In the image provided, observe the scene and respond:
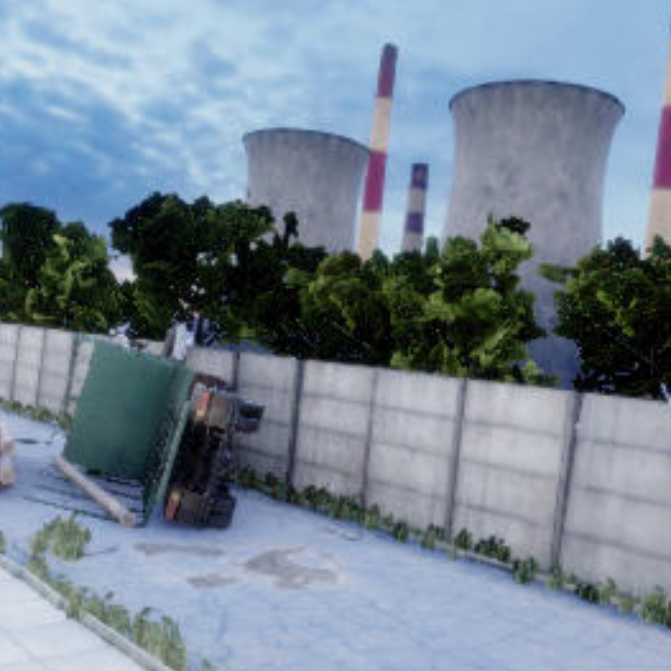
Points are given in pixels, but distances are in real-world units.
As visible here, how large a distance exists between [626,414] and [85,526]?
1056cm

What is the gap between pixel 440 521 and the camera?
18.9 metres

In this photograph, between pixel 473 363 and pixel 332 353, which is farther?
pixel 332 353

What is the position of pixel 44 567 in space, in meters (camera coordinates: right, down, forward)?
(-4.39, 3.51, 12.08)

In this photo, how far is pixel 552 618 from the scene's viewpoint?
13.6 meters

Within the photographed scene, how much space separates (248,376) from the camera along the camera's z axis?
24.5m

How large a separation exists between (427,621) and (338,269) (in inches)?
576

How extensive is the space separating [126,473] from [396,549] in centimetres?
805

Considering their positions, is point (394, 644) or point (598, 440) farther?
point (598, 440)

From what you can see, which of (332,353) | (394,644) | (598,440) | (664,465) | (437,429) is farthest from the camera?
(332,353)

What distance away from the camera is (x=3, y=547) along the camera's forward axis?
13123 mm

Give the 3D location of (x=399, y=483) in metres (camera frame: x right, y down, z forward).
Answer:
(1.51, 3.64, 19.88)

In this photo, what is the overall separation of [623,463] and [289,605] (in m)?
7.43

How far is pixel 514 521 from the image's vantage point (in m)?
17.5

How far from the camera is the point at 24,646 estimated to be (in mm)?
9615

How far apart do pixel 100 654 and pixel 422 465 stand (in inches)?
429

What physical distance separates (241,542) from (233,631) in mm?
5214

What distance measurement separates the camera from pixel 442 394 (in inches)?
754

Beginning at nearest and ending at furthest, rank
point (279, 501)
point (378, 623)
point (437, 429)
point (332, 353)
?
point (378, 623)
point (437, 429)
point (279, 501)
point (332, 353)

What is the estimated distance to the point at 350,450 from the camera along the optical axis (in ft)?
69.6

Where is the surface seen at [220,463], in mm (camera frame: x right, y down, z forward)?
(-2343, 2607, 16348)

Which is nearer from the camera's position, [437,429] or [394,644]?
[394,644]

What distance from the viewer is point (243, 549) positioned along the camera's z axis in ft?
51.4
